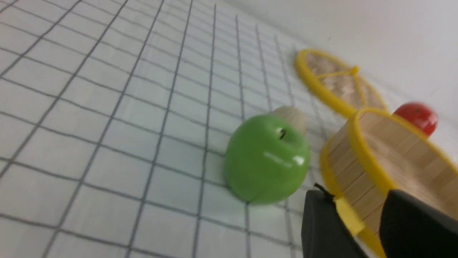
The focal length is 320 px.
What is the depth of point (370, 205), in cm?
34.9
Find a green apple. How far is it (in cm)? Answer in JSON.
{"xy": [267, 151], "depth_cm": 27.3}
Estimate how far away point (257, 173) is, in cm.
27.6
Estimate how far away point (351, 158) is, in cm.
37.4
